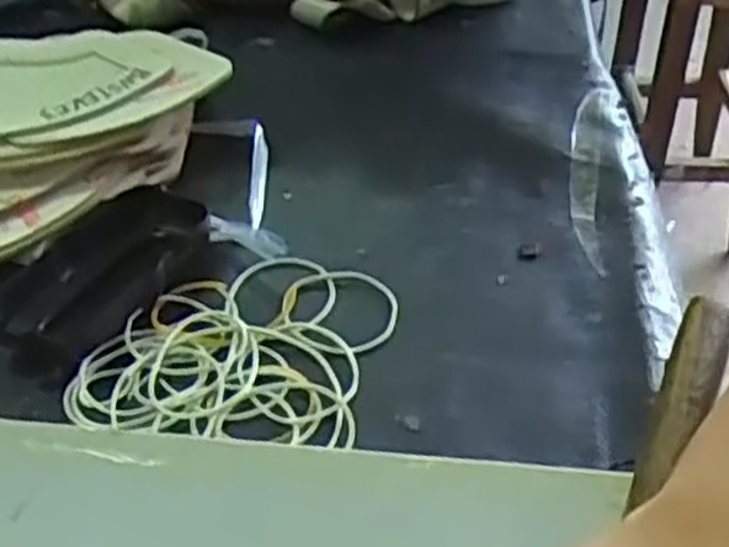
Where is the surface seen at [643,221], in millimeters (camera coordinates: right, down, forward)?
(139, -26, 469)

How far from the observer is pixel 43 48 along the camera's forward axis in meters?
0.521

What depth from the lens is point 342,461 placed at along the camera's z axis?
12.71 inches

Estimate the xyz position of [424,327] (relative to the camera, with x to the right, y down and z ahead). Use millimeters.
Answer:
(26, 24, 413)

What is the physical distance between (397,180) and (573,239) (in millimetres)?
104

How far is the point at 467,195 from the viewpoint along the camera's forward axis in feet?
1.618

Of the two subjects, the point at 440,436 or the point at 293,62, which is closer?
the point at 440,436

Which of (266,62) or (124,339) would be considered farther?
(266,62)

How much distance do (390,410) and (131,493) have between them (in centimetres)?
10.8

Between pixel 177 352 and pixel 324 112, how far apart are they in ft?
0.751

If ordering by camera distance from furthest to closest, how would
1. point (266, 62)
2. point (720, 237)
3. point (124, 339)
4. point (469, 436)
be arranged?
1. point (720, 237)
2. point (266, 62)
3. point (124, 339)
4. point (469, 436)

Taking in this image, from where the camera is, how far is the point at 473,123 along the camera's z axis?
0.539 meters

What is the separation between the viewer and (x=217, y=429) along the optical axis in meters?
0.369

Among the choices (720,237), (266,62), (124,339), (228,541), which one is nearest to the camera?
(228,541)

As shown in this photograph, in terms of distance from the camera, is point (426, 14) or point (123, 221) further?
point (426, 14)

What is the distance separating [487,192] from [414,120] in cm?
8.3

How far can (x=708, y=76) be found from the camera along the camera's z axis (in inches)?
71.26

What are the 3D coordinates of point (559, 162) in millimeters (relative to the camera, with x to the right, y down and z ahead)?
(106, -60, 512)

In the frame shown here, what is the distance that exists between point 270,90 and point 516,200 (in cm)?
18.4

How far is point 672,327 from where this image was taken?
0.406 m

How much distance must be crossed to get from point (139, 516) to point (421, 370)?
134mm

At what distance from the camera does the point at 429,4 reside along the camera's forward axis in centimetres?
62.3

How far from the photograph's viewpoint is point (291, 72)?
23.71 inches
